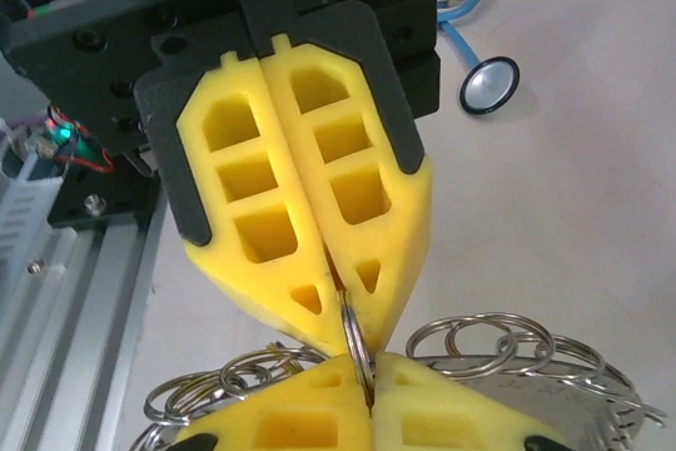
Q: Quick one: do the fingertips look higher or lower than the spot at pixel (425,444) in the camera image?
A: higher
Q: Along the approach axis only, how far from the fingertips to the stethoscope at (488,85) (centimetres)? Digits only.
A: 27.4
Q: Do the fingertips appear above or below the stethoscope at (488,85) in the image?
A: below
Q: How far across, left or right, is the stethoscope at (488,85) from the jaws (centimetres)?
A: 8.3 to the right
